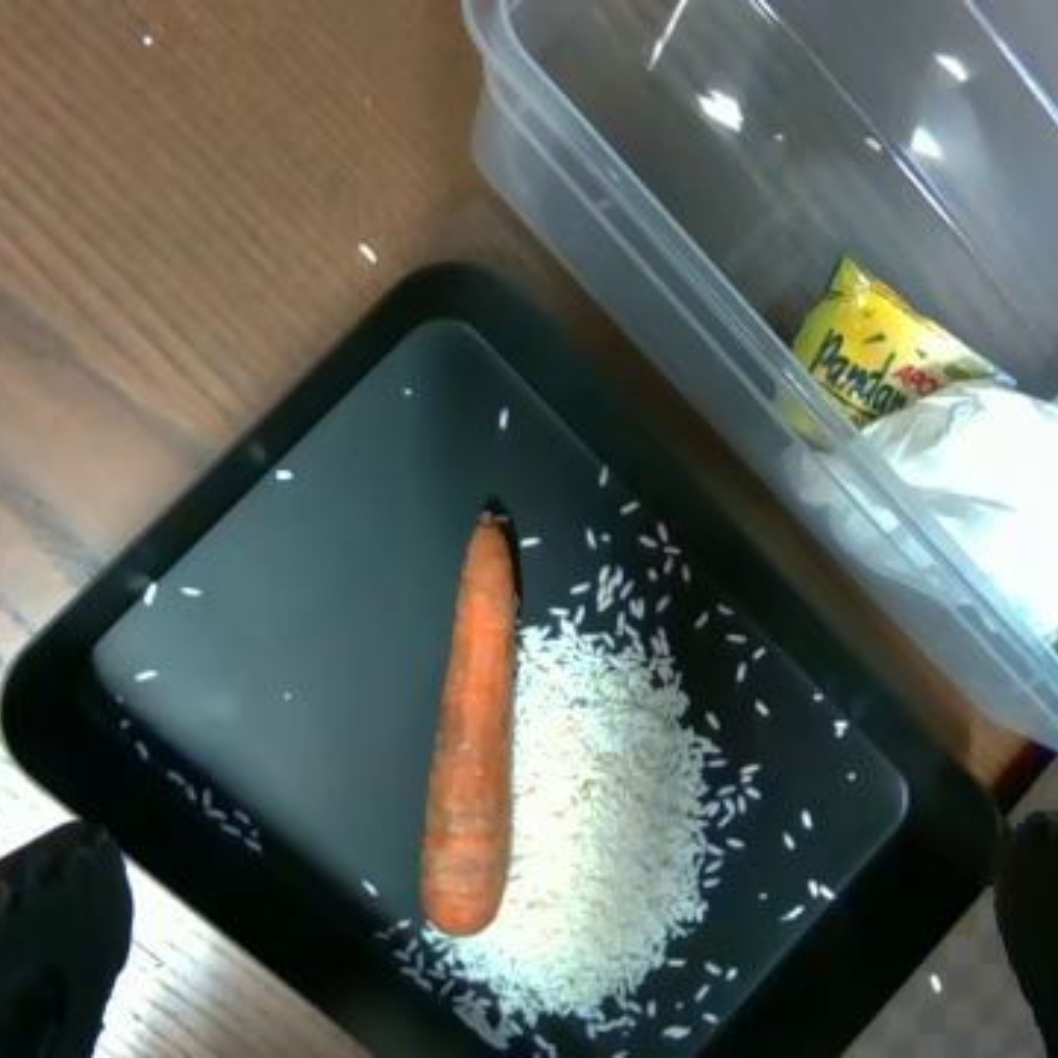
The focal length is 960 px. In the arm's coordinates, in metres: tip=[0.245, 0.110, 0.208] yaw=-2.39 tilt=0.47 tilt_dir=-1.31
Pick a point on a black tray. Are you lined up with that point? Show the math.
Black tray: pixel (242, 759)
Where the gripper would land: (393, 602)
Error right in the image ≈ -0.047 m
Error up in the image ≈ -0.049 m
Image right, in the arm's axes = (cos(yaw), sin(yaw)) = (cos(-2.39), sin(-2.39)) = (-0.731, -0.683)
Image up, in the arm's axes = (-sin(yaw), cos(yaw)) = (0.683, -0.731)
Move = error right × image right + error up × image up = -0.047 × (-0.731, -0.683) + (-0.049) × (0.683, -0.731) = (0.001, 0.068) m
Target = tip + move = (0.245, 0.110) + (0.001, 0.068) = (0.246, 0.178) m
Distance to move = √(0.001² + 0.068²) = 0.068 m
Lined up (within 0.02 m)? 0.068 ≥ 0.02, so no
